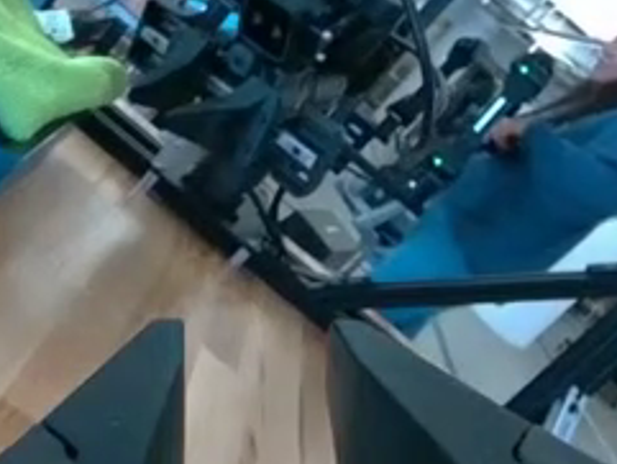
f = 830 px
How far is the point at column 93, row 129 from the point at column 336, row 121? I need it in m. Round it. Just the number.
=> 0.25
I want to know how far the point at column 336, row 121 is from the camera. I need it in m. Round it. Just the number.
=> 0.63
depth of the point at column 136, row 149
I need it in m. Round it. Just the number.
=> 0.75
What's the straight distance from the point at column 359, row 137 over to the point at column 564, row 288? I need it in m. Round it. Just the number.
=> 0.25
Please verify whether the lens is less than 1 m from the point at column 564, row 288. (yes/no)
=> Yes.
